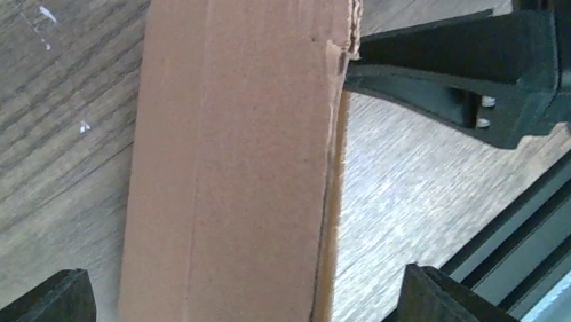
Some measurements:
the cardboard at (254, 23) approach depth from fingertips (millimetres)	43
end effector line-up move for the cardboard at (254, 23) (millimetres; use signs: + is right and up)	(2, 48)
